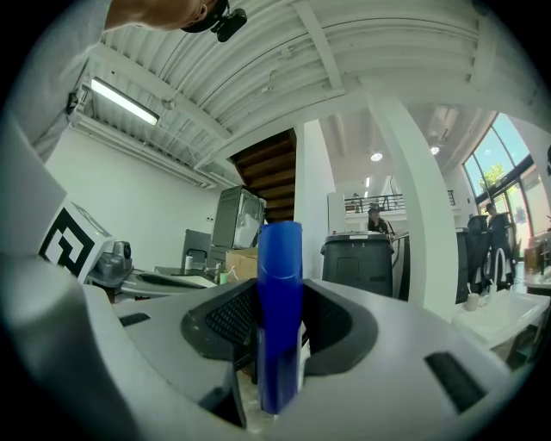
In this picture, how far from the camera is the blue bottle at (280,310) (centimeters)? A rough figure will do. around 8 centimeters
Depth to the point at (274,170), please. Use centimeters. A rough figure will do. around 225 centimeters
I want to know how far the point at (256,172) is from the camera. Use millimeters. around 2315 millimeters
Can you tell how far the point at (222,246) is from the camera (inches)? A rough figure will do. around 63 inches
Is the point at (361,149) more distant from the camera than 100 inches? yes
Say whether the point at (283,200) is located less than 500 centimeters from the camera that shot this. yes
